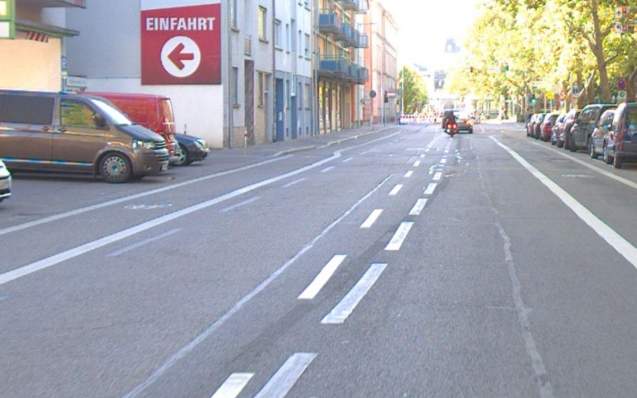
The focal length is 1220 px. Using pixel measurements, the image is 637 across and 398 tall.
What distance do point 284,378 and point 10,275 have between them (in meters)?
5.68

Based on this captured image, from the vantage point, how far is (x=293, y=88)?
222 feet

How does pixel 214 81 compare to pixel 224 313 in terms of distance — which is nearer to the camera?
pixel 224 313

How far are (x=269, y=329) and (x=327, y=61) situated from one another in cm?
6617

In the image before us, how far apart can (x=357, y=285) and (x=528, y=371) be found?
3.44 m

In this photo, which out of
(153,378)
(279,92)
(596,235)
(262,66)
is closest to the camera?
(153,378)

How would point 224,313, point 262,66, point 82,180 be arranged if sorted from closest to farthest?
point 224,313
point 82,180
point 262,66

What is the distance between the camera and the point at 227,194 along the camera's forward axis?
21.3m

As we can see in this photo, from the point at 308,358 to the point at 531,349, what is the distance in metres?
1.41

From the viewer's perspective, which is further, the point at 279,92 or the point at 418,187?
the point at 279,92

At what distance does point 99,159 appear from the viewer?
2799 cm

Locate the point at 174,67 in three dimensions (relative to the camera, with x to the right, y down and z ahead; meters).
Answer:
(-5.40, -4.72, 47.15)

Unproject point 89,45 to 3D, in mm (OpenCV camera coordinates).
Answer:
(-8591, -5530, 47552)

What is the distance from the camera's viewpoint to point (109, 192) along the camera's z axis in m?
22.8

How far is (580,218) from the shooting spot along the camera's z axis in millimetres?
15977

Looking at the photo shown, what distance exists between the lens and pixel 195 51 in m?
47.0

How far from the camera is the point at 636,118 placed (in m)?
33.1

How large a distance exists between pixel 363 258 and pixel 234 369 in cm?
515

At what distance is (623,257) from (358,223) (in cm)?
430

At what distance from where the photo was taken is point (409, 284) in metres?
10.6

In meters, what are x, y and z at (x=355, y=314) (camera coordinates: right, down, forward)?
(0.27, 0.81, 9.14)

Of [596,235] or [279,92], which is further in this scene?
[279,92]

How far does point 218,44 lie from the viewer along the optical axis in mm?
46870
